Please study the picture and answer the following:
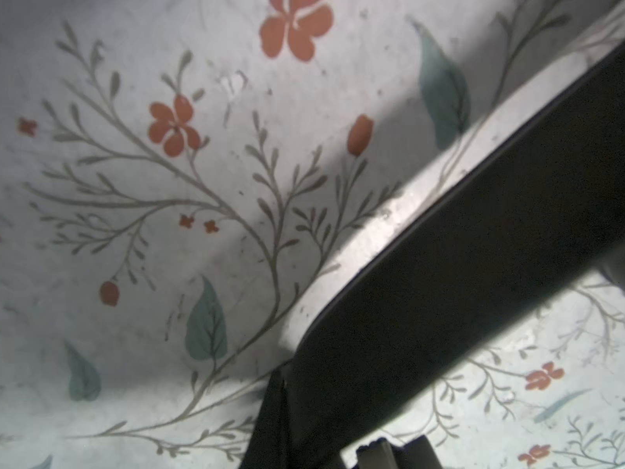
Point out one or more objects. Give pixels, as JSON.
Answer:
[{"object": "strap", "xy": [482, 264]}]

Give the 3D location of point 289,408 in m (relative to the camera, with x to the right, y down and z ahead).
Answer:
(-0.007, 0.047, 0.075)

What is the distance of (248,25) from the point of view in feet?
0.19

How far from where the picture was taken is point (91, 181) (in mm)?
61

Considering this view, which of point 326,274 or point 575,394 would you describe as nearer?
point 326,274

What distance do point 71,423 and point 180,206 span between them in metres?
0.09

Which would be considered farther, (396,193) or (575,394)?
(575,394)

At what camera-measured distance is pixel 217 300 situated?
8.1 centimetres

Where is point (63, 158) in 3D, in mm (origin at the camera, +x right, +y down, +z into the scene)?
(-60, -17, 58)

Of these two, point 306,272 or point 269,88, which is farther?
point 306,272

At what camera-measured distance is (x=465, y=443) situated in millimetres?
141

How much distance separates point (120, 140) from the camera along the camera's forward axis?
0.06 meters

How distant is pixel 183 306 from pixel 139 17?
0.07 m

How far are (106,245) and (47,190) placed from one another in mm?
18

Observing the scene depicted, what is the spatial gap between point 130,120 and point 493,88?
92 millimetres

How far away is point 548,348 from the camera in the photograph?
12.3 cm

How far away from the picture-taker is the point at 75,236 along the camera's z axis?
0.213 ft

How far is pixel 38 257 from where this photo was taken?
6.5cm
